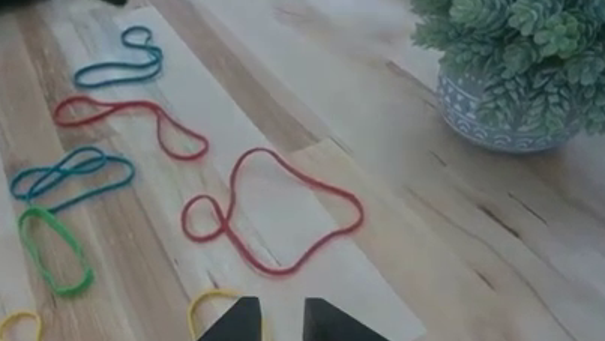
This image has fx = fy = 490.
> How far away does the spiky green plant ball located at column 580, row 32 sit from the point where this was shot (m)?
0.213 m
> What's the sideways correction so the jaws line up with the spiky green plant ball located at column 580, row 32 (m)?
0.141 m to the right
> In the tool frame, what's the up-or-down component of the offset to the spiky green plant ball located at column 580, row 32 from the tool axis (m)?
0.063 m up
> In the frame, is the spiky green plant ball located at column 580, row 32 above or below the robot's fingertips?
above
